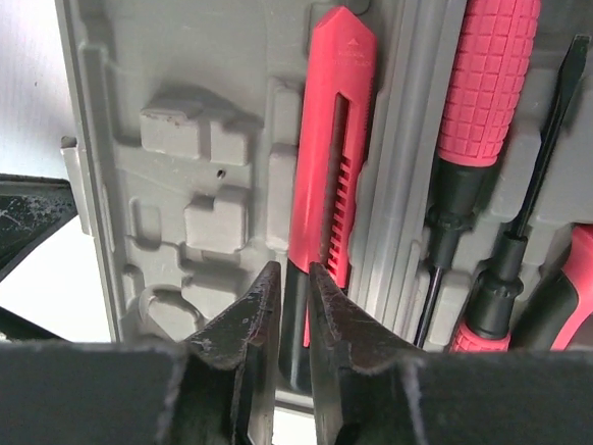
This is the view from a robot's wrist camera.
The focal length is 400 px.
What depth would a depth sensor at the camera report for pixel x=87, y=221 (cm)? Just the number. -> 17.6
What depth would a depth sensor at the camera report for pixel x=563, y=196 (cm)? Just the number. -> 13.3
What depth would a depth sensor at the camera report for pixel x=57, y=406 (cm)? Just the number. -> 3.1
